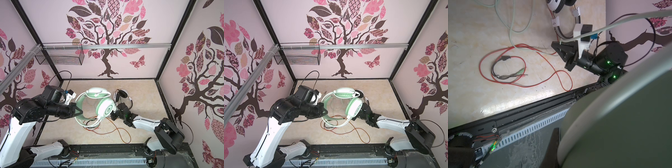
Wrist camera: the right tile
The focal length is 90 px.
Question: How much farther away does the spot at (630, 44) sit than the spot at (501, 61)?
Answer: 0.296m

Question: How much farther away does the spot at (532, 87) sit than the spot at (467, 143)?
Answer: 0.138m

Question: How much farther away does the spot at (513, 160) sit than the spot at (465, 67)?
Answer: 0.121m

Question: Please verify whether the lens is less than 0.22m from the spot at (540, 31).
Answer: nope

